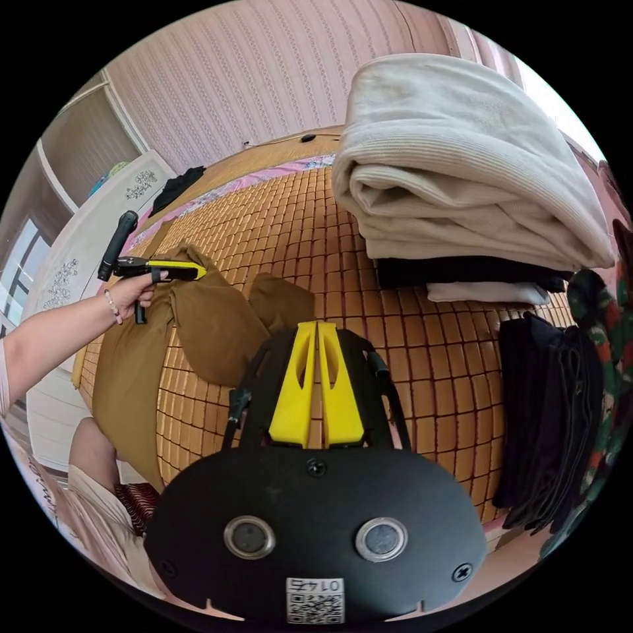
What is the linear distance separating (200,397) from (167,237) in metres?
0.73

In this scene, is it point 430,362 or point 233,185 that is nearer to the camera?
point 430,362

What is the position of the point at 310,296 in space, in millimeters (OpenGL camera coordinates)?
(-11, 38, -270)

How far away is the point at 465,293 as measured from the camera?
0.641 ft

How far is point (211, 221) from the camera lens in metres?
0.49

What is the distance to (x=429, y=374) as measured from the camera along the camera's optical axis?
18.9 cm

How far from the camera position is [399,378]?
0.20m

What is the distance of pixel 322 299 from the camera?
26.3cm

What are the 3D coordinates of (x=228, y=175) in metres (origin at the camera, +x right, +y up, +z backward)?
(-0.496, 0.813, -0.765)

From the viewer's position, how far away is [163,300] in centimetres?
35.7

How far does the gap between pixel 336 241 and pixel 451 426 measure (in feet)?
1.08

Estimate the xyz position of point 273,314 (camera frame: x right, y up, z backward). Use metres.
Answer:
(-0.065, 0.011, -0.269)

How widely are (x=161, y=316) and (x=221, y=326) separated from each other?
8.29 inches

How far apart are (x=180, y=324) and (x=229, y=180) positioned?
83.3 cm

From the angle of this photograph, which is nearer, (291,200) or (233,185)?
(291,200)

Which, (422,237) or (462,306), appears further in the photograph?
(462,306)

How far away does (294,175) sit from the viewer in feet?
1.69

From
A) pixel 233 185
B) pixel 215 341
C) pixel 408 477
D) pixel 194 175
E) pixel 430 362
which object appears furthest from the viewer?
pixel 194 175

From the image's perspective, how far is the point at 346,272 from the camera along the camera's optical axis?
0.28 metres

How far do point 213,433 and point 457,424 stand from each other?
1.033ft

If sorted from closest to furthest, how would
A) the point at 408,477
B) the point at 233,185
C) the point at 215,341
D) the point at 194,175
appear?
the point at 408,477, the point at 215,341, the point at 233,185, the point at 194,175

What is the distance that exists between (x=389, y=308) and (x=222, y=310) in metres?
0.27

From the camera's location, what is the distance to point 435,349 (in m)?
0.20
